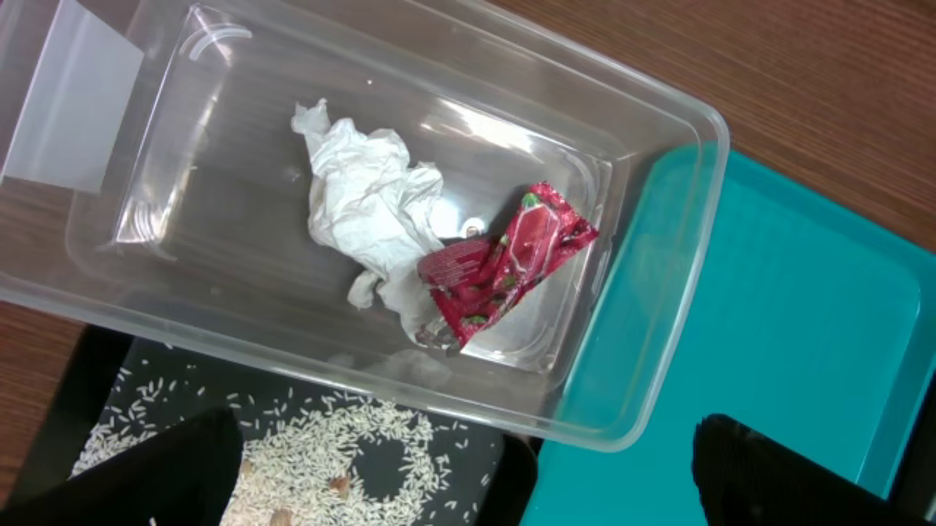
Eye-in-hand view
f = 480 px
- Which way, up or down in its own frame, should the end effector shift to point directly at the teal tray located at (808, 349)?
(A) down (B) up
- (A)
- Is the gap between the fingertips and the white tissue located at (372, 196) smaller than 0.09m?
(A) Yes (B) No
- (B)
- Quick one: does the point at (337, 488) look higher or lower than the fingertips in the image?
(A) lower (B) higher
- (A)
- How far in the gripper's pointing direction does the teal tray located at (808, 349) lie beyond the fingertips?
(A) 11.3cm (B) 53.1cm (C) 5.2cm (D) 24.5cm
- (D)
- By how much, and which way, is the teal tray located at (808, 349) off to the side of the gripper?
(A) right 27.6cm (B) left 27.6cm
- (A)
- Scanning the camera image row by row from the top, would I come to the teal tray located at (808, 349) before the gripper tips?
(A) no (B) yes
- (B)
